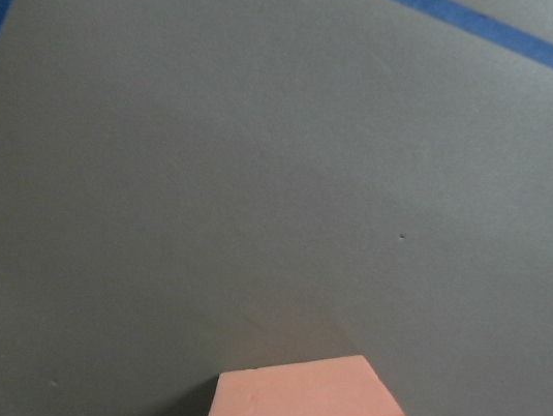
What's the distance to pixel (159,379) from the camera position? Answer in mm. 196 millimeters
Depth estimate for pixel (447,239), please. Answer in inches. 8.0 inches
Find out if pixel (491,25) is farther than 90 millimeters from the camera Yes
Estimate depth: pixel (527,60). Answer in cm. 20.6 centimeters
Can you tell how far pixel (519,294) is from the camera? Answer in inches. 8.0 inches
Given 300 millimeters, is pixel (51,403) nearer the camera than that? Yes
